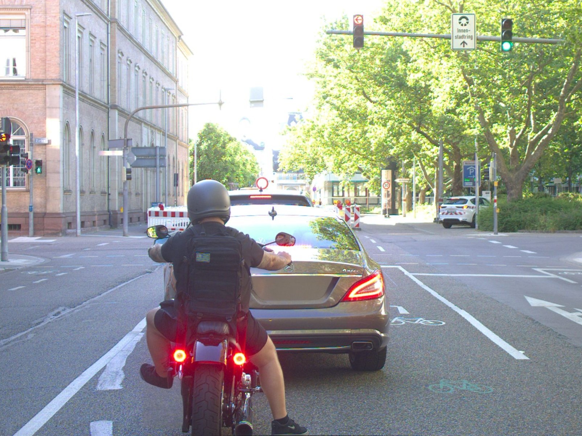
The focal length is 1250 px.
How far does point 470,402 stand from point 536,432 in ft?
3.64

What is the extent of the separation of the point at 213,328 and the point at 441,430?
1978mm

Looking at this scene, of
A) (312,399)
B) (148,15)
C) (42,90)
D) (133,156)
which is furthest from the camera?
(148,15)

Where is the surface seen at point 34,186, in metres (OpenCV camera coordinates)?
(-10.02, -1.24, 48.72)

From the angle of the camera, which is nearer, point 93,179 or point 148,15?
point 93,179

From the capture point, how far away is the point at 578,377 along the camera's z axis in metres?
10.7

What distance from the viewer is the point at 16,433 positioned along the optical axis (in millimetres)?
8202

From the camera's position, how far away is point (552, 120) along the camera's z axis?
67315mm

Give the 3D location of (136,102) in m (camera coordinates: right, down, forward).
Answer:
(-7.96, -5.90, 64.15)

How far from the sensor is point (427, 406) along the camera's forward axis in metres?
9.17

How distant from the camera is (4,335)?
14175 mm

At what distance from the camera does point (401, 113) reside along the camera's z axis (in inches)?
2880

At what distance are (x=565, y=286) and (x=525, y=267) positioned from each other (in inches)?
216

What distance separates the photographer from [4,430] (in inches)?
329

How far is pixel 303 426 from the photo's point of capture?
8.27 metres

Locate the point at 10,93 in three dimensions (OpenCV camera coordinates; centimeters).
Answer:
(-1087, -479, 4843)

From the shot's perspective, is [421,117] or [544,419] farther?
[421,117]

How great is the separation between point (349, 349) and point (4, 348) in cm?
485

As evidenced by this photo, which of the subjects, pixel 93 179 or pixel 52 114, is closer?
pixel 52 114

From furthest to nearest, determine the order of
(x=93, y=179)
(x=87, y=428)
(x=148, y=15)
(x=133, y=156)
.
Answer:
(x=148, y=15) → (x=133, y=156) → (x=93, y=179) → (x=87, y=428)

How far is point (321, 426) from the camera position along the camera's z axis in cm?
833

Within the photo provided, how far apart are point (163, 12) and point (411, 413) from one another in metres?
69.3

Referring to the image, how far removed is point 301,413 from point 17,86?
41516 mm
